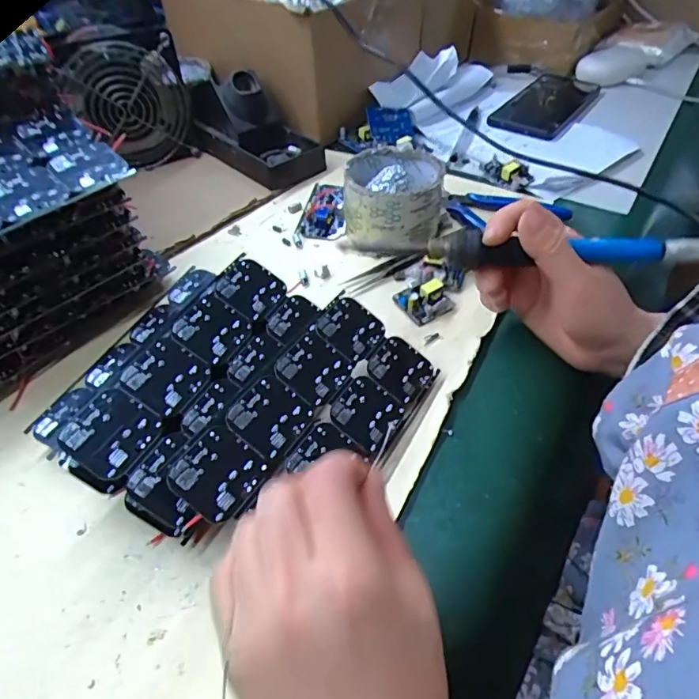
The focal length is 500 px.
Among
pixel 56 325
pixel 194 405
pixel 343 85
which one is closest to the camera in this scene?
pixel 194 405

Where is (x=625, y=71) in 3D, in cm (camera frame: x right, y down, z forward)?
(35.0, -35.2, 62.9)

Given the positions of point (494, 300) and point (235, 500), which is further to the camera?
point (494, 300)

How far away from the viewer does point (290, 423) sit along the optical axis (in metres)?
0.271

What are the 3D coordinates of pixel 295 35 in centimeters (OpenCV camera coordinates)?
(-5.1, -29.8, 47.3)

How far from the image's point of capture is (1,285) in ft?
0.968

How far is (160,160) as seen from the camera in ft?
1.735

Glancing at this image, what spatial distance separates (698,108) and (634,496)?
0.589m

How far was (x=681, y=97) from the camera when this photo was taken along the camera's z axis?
0.596 meters

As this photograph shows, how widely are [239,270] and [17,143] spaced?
16.3 centimetres

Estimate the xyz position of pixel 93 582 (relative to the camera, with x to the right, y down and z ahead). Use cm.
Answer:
(-12.8, 11.6, 24.9)

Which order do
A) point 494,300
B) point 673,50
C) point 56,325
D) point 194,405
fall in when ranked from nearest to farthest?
1. point 194,405
2. point 494,300
3. point 56,325
4. point 673,50

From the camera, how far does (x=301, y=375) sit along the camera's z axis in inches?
11.32

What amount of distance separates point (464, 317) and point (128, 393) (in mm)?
229

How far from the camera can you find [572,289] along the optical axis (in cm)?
27.5

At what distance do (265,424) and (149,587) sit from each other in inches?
3.80

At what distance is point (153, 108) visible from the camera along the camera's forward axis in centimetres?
49.0

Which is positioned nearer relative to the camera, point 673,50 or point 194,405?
point 194,405

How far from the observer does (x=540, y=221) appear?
271 mm

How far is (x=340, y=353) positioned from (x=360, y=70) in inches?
15.36

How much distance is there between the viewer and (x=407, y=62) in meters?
0.589

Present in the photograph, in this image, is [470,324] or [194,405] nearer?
[194,405]

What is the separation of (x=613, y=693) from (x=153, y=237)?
17.65 inches
